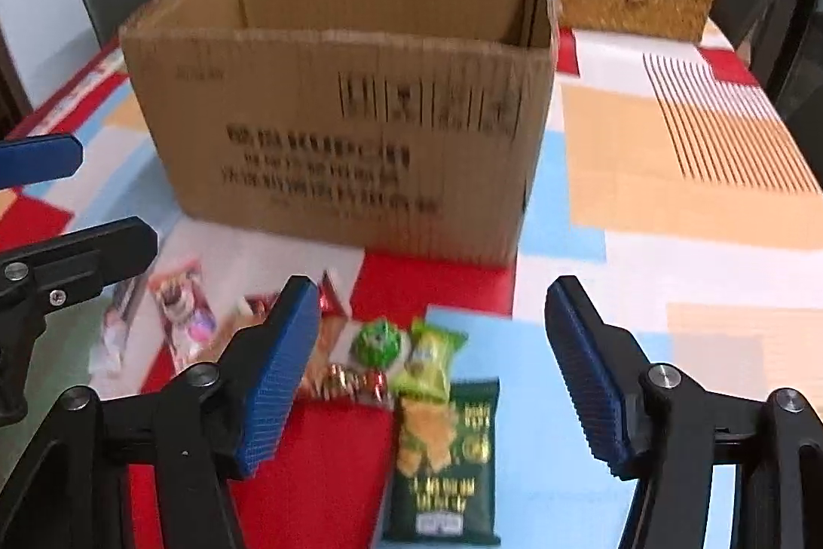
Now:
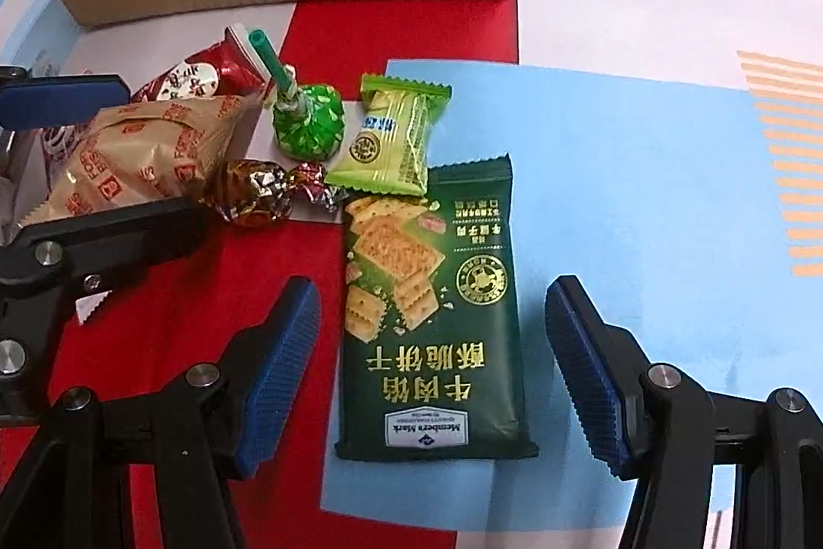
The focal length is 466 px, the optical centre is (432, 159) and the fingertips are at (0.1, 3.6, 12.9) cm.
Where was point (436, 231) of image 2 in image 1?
[453, 420]
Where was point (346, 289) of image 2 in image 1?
[397, 446]
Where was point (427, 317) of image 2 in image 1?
[445, 466]
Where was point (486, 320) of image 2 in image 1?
[477, 470]
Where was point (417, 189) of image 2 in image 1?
[443, 396]
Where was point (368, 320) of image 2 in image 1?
[410, 464]
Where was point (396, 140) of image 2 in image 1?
[433, 366]
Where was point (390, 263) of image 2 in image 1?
[425, 435]
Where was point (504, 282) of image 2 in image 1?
[489, 451]
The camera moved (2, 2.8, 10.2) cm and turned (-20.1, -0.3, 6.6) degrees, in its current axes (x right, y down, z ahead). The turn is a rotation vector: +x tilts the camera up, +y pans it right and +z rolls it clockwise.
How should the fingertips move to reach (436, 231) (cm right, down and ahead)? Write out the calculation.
Same point in image 1: (453, 420)
Lens distortion: too large to triangulate
Estimated depth ≈ 12.8 cm
Right of the camera = (x − centre x) × depth ÷ focal length = (436 − 432) × 12.8 ÷ 466 = 0.1 cm
Down from the camera = (y − centre y) × depth ÷ focal length = (231 − 159) × 12.8 ÷ 466 = 2.0 cm
From the fingertips = (right, down, depth) − fingertips = (0.1, 2.0, 12.8) − (0.1, 3.6, 12.9) = (0.0, -1.6, -0.1) cm
Is that point where the fingertips would close? maybe
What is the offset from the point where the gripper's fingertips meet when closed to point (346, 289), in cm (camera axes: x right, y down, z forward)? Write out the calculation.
Same point in image 1: (397, 446)
Lens distortion: large, but it mostly cancels out here
Without the rotation = (397, 446) rotated by (20.1, 0.3, -6.6) degrees = (424, 256)
Parallax in x = 424 − 346 = 78 px
Pixels from centre = 424 − 432 = -8 px
Depth = (focal length × move right − pixels from centre × move ahead) ÷ parallax = (466 × 2 − (-8) × 10.2) ÷ 78 = (932 − (-81.6)) ÷ 78 = 1013.6 ÷ 78 = 13.0 cm
Right of the camera ≈ -2.5 cm
Down from the camera ≈ 3.7 cm
From the fingertips = (right, down, depth) − fingertips = (-2.5, 3.7, 13.0) − (0.1, 3.6, 12.9) = (-2.6, 0.1, 0.1) cm
Is that point where the fingertips would close? maybe
